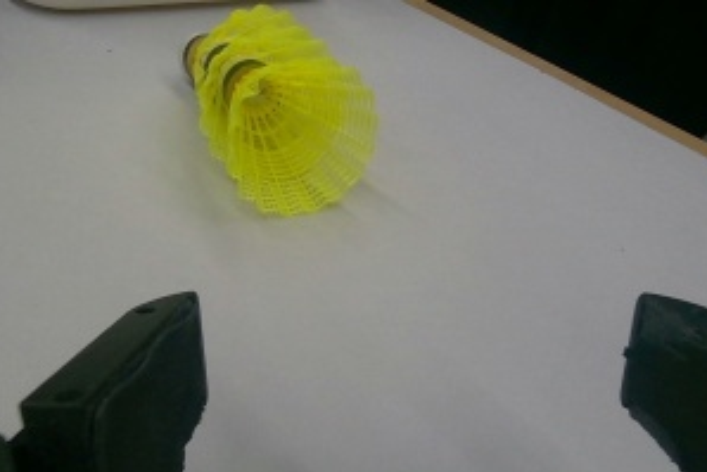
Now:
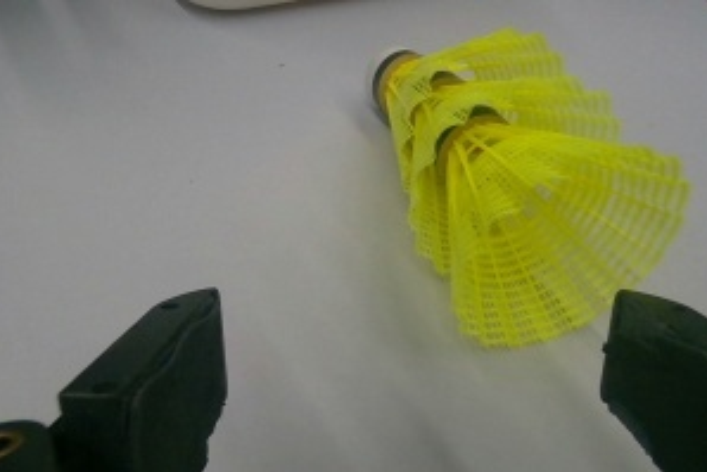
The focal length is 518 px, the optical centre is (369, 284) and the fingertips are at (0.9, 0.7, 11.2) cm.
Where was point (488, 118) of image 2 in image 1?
[255, 66]
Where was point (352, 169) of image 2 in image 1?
[168, 118]
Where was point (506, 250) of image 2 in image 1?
[280, 158]
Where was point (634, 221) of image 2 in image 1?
[356, 127]
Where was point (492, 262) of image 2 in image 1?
[269, 165]
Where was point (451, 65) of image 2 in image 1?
[228, 37]
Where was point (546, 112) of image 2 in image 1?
[294, 59]
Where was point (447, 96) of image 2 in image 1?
[226, 48]
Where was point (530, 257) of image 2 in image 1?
[297, 162]
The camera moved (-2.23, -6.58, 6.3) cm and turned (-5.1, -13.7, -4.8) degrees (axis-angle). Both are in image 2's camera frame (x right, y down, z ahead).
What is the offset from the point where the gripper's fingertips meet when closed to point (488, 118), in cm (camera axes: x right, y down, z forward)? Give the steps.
In image 1: (255, 66)
Lens distortion: small
Without the rotation = (255, 66) rotated by (5.1, 13.7, 4.8) degrees = (399, 10)
Shift in y = 10 - 118 = -108 px
Pixels from centre = 10 - 284 = -274 px
Depth = (focal length * move down - pixels from centre * move ahead) / shift = (518 * (-6.58) - (-274) * 6.3) / (-108) = (-3408.44 - (-1726.2)) / (-108) = -1682.24 / (-108) = 15.6 cm
Right of the camera = (x - centre x) * depth / focal length = (488 - 369) * 15.6 / 518 = 3.6 cm
Down from the camera = (y - centre y) * depth / focal length = (118 - 284) * 15.6 / 518 = -5.0 cm
Offset = (right, down, depth) - fingertips = (3.6, -5.0, 15.6) - (0.9, 0.7, 11.2) = (2.7, -5.7, 4.4) cm
Between the fingers? no
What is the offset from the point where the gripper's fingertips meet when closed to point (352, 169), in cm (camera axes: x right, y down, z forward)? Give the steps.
In image 1: (168, 118)
Lens distortion: small
Without the rotation = (168, 118) rotated by (5.1, 13.7, 4.8) degrees = (312, 66)
Shift in y = 66 - 169 = -103 px
Pixels from centre = 66 - 284 = -218 px
Depth = (focal length * move down - pixels from centre * move ahead) / shift = (518 * (-6.58) - (-218) * 6.3) / (-103) = (-3408.44 - (-1373.4)) / (-103) = -2035.04 / (-103) = 19.8 cm
Right of the camera = (x - centre x) * depth / focal length = (352 - 369) * 19.8 / 518 = -0.6 cm
Down from the camera = (y - centre y) * depth / focal length = (169 - 284) * 19.8 / 518 = -4.4 cm
Offset = (right, down, depth) - fingertips = (-0.6, -4.4, 19.8) - (0.9, 0.7, 11.2) = (-1.5, -5.1, 8.6) cm
Between the fingers? no
